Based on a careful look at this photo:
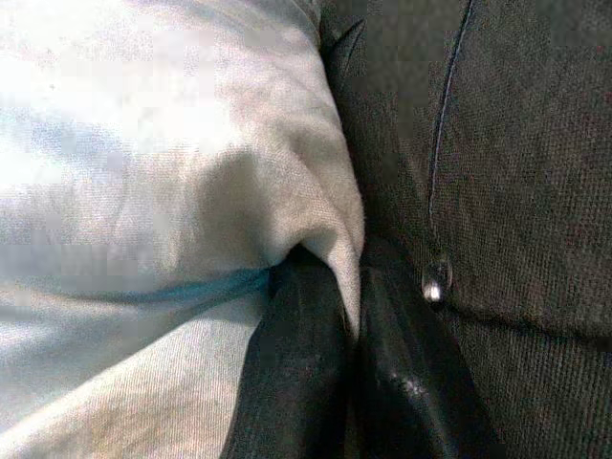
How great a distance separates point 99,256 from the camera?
77 millimetres

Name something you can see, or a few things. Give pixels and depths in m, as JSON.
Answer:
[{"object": "dark headboard", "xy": [497, 143], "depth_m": 0.084}]

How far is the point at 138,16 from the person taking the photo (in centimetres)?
10.3

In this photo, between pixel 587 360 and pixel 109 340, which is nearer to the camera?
pixel 587 360

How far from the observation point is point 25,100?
8.1 cm

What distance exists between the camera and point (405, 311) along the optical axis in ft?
0.216

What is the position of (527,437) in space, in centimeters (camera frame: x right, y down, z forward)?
(4.0, 3.8, 7.0)

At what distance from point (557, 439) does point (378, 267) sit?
41 millimetres

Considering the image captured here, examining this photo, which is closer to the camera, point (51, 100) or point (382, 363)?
point (382, 363)

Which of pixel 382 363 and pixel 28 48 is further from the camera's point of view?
pixel 28 48

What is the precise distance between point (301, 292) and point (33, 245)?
0.176 feet

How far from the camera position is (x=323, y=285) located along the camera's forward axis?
0.072 m

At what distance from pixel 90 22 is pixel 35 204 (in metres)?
0.054

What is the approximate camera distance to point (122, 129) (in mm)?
76

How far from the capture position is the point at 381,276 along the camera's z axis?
0.073 metres

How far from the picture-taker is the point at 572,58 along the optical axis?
0.074 meters

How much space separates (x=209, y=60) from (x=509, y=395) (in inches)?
3.96

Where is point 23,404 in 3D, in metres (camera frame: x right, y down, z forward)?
(-0.058, 0.036, 0.080)
